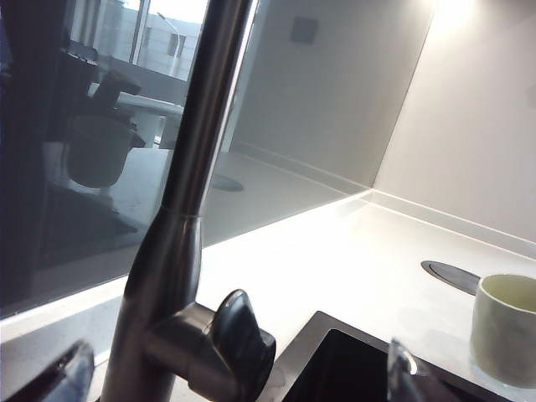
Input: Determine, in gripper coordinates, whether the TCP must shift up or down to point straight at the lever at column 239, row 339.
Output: In the tool frame, the vertical direction toward the lever at column 239, row 339 is down.
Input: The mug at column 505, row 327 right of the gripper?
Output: Yes
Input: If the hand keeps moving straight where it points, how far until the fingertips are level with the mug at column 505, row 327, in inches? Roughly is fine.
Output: The approach-axis offset between the TCP and the mug at column 505, row 327 is 9 inches.
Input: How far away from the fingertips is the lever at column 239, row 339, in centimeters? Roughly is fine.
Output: From the fingertips, the distance to the lever at column 239, row 339 comes to 6 centimeters.
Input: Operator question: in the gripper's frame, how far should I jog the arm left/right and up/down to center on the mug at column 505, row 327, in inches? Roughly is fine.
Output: Aligning the claw with the mug at column 505, row 327 in the gripper frame takes 10 inches to the right and 9 inches down.
